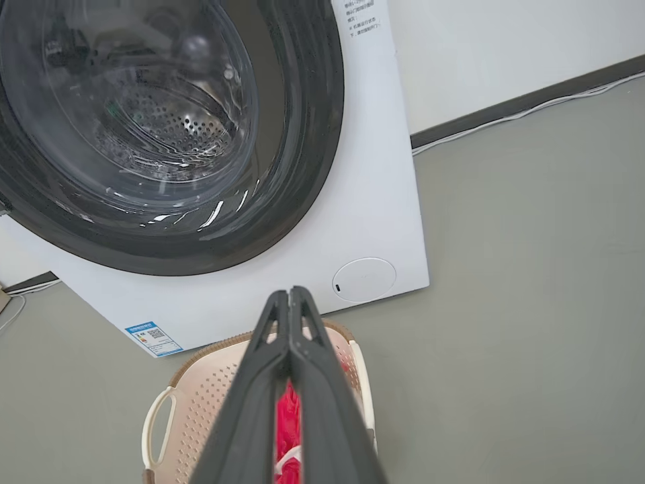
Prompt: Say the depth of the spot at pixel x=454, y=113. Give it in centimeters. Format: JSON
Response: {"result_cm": 113.3}

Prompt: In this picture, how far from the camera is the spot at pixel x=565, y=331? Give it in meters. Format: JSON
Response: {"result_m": 0.536}

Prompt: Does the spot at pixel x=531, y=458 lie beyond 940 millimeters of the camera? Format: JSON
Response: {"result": false}

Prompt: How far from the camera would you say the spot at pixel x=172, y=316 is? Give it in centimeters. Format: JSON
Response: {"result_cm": 63.6}

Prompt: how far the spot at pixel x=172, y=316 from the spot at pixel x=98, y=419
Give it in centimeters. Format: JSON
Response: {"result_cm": 33.1}

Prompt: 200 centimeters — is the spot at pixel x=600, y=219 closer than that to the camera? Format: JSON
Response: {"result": true}

